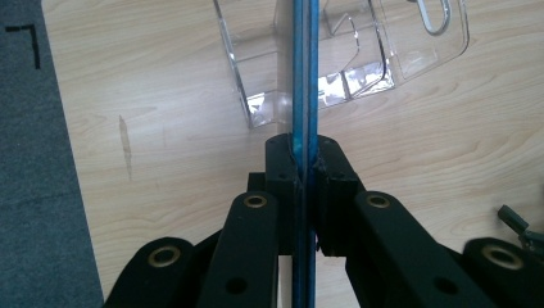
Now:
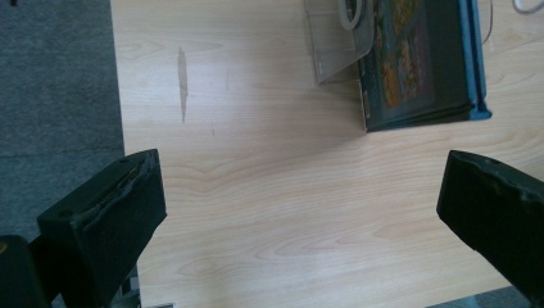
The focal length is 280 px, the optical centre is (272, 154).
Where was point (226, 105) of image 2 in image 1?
[166, 160]
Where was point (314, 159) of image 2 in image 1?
hidden
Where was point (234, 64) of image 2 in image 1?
[169, 122]
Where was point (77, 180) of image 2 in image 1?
hidden
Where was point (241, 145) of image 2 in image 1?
[184, 194]
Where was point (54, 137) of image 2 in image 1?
hidden
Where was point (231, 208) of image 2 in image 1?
hidden
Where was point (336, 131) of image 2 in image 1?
hidden
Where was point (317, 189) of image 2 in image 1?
hidden
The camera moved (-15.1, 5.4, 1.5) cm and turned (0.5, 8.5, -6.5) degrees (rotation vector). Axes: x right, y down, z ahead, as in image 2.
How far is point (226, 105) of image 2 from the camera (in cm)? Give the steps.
Same point in image 1: (166, 160)
Lens distortion: small
With the camera's turn undone = (166, 160) rotated by (-0.5, -8.5, 6.5) degrees = (115, 148)
Disparity in x = 115 - 226 = -111 px
Pixels from centre = 115 - 272 = -157 px
Depth = (focal length × move right - pixels from centre × move ahead) / disparity = (280 × (-15.1) - (-157) × 1.5) / (-111) = (-4228 - (-235.5)) / (-111) = -3992.5 / (-111) = 36.0 cm
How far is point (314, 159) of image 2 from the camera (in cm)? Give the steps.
Same point in image 1: hidden, so can't triangulate
Depth ≈ 38.5 cm
